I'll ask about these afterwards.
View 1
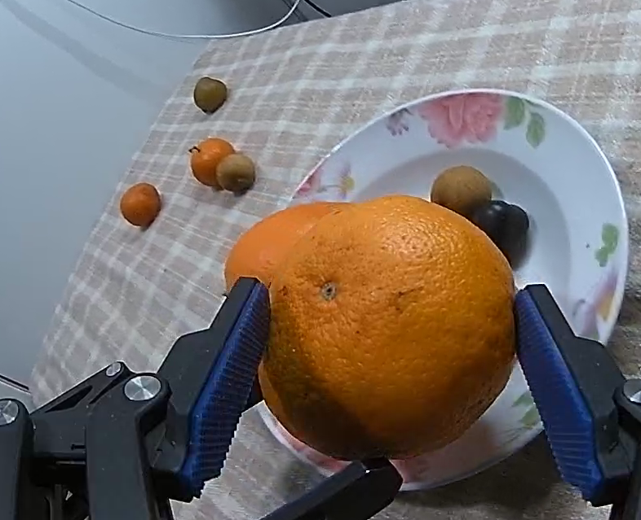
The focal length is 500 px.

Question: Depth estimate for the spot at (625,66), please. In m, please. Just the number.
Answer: 0.197

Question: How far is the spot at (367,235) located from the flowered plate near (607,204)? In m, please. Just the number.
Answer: 0.096

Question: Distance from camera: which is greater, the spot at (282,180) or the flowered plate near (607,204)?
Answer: spot at (282,180)

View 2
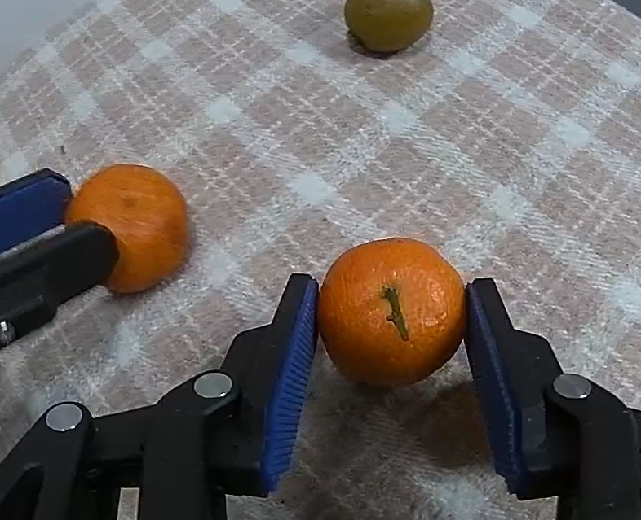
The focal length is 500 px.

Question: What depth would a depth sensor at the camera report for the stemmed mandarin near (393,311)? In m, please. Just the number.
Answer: 0.110

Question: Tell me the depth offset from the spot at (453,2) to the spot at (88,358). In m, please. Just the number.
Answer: -0.036

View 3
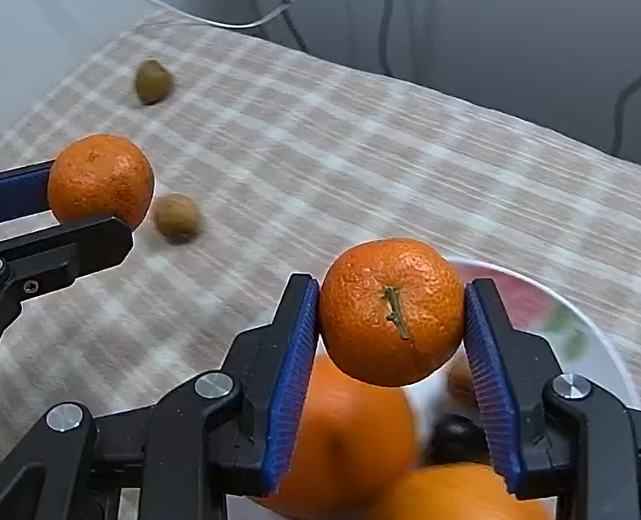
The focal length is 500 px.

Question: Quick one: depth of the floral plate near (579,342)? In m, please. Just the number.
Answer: 0.191

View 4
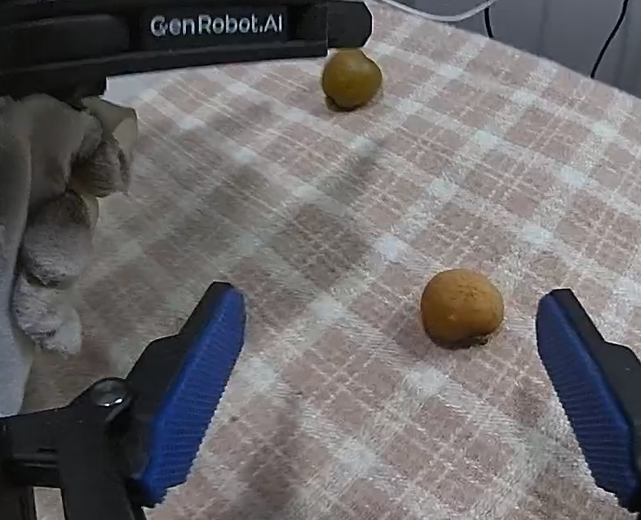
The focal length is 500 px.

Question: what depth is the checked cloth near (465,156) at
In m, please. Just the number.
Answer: 0.230

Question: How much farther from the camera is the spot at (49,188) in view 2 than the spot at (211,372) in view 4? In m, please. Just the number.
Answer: 0.034

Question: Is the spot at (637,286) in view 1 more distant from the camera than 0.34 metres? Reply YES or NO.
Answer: NO

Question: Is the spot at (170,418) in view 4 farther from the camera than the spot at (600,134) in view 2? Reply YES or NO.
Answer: NO

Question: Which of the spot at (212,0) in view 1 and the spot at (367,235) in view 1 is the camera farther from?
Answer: spot at (212,0) in view 1

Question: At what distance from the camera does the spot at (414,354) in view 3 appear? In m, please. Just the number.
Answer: 0.108

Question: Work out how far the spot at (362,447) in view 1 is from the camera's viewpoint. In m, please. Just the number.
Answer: 0.112

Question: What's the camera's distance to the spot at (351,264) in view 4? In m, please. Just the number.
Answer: 0.212

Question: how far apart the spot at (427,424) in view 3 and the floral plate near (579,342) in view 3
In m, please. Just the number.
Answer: 0.074

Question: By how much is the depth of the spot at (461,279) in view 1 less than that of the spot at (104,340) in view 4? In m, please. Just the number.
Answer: 0.103

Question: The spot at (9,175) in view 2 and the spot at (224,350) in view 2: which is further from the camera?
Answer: spot at (9,175) in view 2

